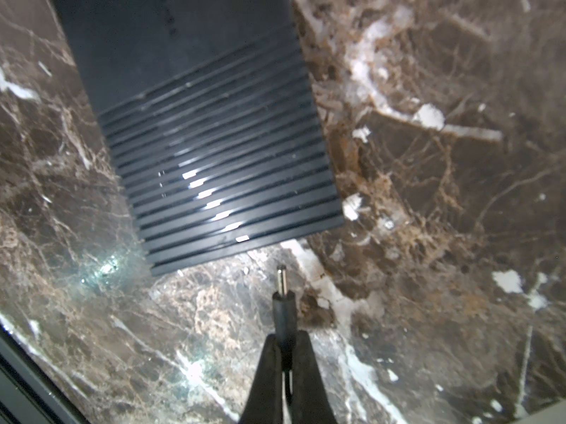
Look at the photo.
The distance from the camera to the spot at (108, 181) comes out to 10.9 cm.
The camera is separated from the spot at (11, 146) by 11.5 cm.
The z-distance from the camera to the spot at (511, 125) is 7.7 cm.
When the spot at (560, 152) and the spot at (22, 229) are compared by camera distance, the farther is the spot at (22, 229).
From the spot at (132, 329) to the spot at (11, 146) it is 10.0 cm.
